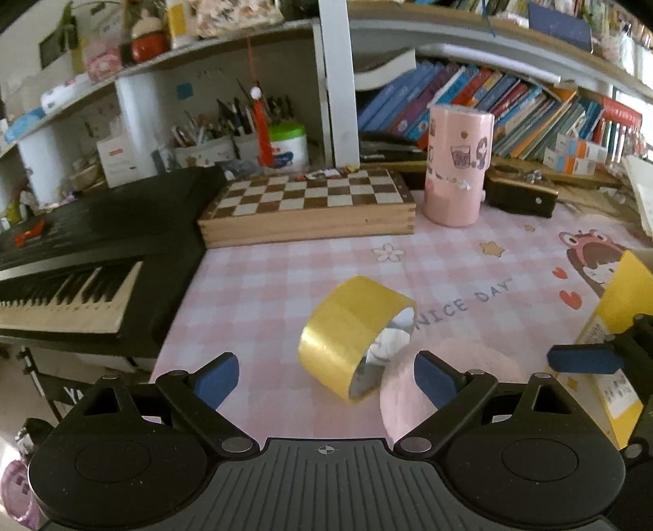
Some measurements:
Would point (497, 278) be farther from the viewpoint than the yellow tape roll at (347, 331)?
yes

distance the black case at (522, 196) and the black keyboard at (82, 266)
71.7 cm

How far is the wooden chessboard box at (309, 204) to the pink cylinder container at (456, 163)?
19.8 cm

